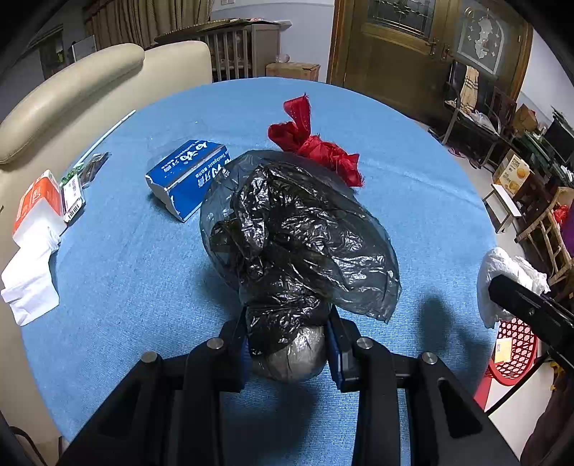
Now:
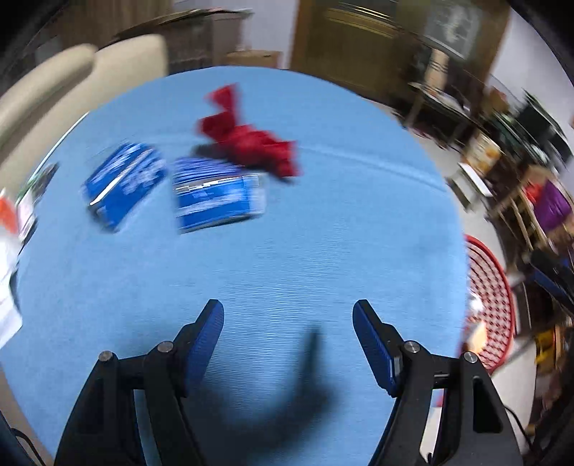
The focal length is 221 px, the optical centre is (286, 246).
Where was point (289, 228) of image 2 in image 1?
hidden
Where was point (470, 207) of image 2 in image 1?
[500, 228]
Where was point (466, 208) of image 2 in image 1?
[497, 229]
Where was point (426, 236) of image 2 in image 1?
[467, 248]
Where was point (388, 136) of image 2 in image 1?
[432, 154]
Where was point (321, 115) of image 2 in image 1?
[372, 131]
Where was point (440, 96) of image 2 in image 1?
[473, 114]
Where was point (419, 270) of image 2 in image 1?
[462, 279]
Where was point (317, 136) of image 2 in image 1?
[371, 151]
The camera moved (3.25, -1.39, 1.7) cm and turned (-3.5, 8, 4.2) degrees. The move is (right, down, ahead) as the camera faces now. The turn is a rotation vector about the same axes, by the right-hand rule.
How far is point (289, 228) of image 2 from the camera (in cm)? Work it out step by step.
Match in image 1: hidden, so can't triangulate
Depth ≈ 20.3 cm
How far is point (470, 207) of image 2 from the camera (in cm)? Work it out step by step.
Match in image 1: (500, 228)
Lens distortion: too large to triangulate
Depth ≈ 118.9 cm
